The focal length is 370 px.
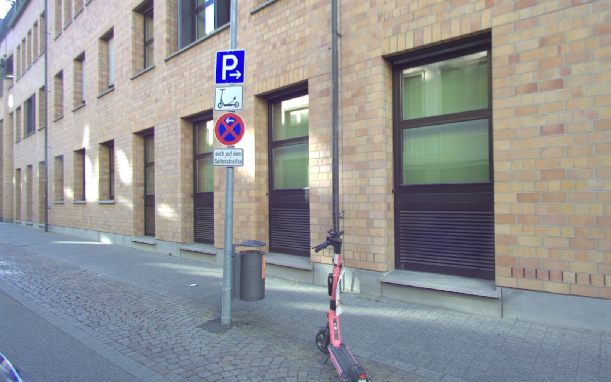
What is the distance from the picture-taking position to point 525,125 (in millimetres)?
4316

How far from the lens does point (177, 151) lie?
9623 mm

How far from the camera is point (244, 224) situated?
25.4 ft

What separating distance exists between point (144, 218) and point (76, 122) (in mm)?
6658

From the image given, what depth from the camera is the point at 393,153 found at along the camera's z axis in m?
5.63

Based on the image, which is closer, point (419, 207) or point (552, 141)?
point (552, 141)

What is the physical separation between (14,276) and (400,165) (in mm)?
7954

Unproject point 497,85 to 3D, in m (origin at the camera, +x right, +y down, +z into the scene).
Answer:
(2.50, -1.33, 4.81)

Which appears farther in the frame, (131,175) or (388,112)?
(131,175)

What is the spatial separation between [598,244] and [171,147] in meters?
9.11

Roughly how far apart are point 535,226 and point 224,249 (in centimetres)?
599

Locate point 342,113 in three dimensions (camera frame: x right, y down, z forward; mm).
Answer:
(601, -1208, 5986)

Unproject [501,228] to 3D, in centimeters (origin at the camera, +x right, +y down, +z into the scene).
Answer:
(236, 44, 443)

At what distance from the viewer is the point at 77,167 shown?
15883 millimetres

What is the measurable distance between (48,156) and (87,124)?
6000 millimetres

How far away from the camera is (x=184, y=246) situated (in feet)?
31.0

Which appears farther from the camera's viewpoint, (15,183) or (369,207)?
(15,183)

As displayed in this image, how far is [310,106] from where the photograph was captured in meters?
6.46

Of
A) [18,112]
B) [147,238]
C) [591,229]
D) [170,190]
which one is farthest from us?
[18,112]

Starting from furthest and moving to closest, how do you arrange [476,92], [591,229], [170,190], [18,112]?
[18,112], [170,190], [476,92], [591,229]

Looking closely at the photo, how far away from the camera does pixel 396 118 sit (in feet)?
18.7

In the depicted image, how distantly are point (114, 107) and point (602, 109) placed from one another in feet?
43.1

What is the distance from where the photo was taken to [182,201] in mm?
9563
